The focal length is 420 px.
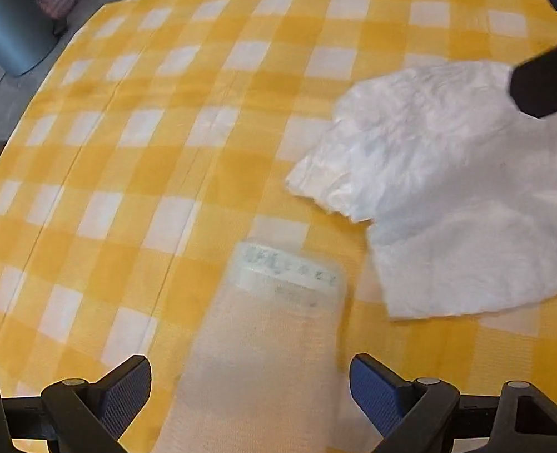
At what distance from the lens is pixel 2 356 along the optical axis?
0.188 metres

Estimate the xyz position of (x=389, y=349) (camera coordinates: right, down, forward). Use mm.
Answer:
(42, 45, 147)

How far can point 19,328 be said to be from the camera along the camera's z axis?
192 mm

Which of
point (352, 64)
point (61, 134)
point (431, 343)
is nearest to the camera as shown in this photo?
point (431, 343)

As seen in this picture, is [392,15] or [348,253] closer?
[348,253]

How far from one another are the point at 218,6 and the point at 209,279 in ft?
0.698

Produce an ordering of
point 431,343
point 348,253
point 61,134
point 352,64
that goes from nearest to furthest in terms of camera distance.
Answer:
1. point 431,343
2. point 348,253
3. point 352,64
4. point 61,134

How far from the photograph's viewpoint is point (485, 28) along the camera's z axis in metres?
0.208

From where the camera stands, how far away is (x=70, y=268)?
0.200 meters

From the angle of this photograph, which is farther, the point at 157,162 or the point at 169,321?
the point at 157,162

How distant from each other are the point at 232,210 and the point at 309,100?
72 mm

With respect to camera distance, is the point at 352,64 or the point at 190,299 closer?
the point at 190,299

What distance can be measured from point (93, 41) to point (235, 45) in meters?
0.152

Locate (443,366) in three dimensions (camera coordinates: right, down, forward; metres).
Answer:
(0.062, 0.050, 0.138)

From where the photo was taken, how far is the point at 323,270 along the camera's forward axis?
0.164 metres

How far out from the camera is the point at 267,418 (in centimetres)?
14.3

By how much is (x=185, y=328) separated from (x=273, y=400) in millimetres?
50

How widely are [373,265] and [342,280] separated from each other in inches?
0.54

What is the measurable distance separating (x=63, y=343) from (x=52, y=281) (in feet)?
0.123

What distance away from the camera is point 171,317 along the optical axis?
17.3 cm

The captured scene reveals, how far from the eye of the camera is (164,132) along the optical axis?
0.225m

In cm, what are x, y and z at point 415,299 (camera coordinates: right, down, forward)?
(5.2, 2.7, 15.0)

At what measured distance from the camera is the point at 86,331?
18.1 cm
